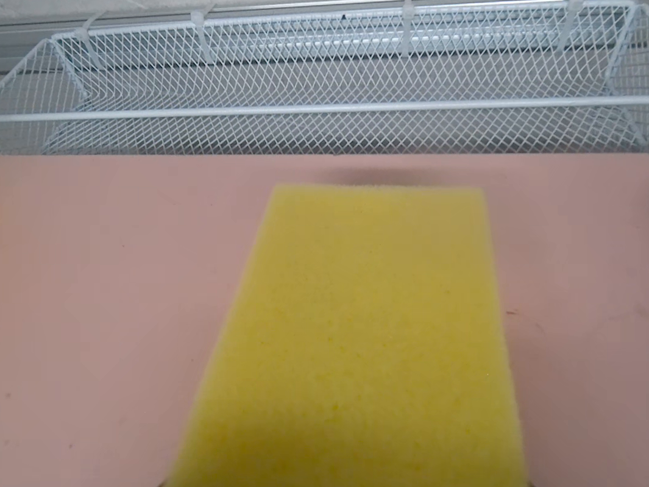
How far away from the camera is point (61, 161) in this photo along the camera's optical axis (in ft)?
0.720

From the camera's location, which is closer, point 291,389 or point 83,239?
point 291,389

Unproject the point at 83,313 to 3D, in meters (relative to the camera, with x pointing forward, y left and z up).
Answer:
(0.150, 0.084, -0.023)

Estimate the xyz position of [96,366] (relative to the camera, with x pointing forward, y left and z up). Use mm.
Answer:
(134, 72, -37)

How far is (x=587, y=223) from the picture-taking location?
149 mm

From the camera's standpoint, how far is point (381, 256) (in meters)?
0.109

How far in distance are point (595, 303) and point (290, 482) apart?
11.0 cm

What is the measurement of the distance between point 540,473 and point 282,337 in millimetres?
72

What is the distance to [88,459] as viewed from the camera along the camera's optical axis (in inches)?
4.50

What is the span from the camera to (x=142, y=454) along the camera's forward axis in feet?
0.372

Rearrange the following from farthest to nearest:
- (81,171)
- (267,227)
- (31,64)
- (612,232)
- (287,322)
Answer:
1. (31,64)
2. (81,171)
3. (612,232)
4. (267,227)
5. (287,322)

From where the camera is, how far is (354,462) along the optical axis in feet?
0.246

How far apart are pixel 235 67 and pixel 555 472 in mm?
307

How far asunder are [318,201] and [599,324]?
0.095 m

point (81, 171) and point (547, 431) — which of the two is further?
point (81, 171)

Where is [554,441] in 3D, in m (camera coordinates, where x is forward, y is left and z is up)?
(0.101, -0.060, -0.048)

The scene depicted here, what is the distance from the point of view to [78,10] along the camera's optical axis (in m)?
0.327

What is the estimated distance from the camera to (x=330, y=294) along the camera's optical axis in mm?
102

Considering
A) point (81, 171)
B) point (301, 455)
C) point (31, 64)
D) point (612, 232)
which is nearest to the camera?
point (301, 455)

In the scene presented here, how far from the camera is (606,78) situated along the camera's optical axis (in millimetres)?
276

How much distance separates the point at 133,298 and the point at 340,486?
108mm

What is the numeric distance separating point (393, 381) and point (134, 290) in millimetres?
109

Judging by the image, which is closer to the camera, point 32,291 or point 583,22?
point 32,291
